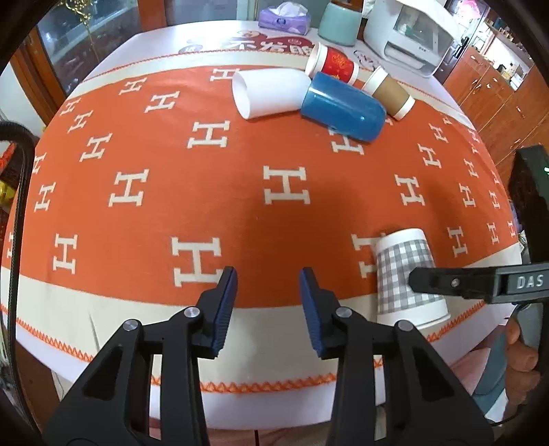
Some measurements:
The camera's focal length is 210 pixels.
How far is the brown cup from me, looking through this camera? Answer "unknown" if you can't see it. 25.5 cm
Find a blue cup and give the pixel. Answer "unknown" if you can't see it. (343, 106)
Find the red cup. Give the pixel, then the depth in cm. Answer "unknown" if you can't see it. (331, 65), 26.1 cm
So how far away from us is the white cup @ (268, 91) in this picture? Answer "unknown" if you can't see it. 20.9 cm
